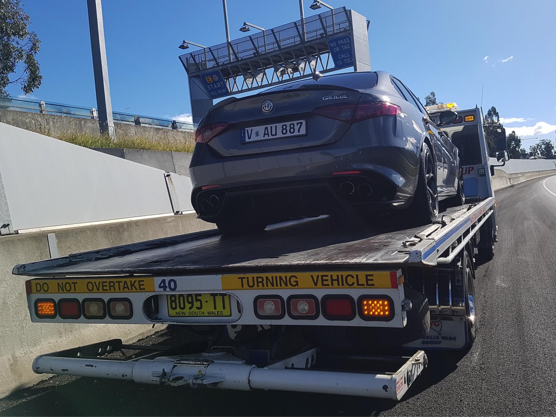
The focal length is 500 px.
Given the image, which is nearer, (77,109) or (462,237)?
(462,237)

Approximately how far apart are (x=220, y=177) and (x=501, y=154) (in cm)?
754

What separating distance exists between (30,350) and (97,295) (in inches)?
54.9

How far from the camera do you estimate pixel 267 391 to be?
3.49m

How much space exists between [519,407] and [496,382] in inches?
15.5

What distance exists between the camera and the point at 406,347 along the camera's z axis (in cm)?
352

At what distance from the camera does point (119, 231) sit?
216 inches

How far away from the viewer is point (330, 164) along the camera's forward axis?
11.7ft

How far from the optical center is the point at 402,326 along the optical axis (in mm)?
2332

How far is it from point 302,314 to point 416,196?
6.00ft

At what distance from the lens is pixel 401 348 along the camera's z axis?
3.76m

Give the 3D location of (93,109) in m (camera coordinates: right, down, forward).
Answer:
(-6.34, -3.42, 17.26)

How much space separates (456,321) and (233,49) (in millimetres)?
29413

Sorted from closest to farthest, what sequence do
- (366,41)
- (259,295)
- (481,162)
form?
(259,295) → (481,162) → (366,41)

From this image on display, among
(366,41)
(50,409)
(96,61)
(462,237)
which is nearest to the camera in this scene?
(50,409)

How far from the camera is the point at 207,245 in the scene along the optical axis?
4.14 m

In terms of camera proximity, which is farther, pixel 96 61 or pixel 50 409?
pixel 96 61

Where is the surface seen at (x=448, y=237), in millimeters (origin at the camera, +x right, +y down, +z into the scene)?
(1095, 184, 3233)

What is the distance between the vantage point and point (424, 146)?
4184mm

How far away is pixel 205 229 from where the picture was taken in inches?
296

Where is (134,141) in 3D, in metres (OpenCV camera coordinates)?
(-3.59, -1.68, 12.55)

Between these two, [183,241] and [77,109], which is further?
[77,109]

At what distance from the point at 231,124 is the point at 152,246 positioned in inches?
51.3
